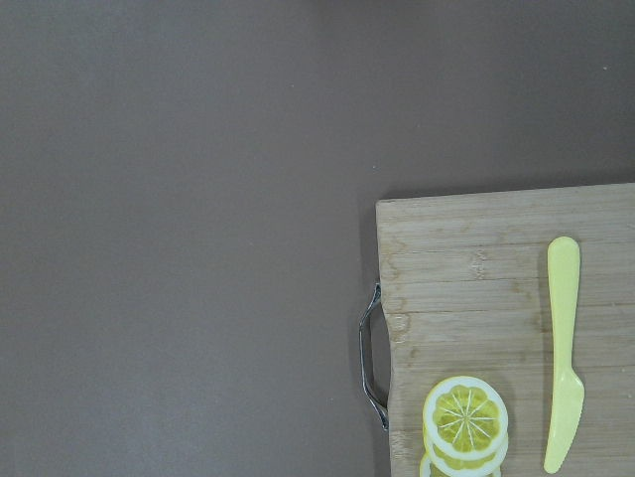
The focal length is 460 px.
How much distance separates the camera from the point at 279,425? 0.377 m.
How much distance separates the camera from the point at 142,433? 0.388 m.
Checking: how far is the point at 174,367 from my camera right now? 0.383 m.
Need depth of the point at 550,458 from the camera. 0.341 m.
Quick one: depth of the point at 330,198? 0.363 m.
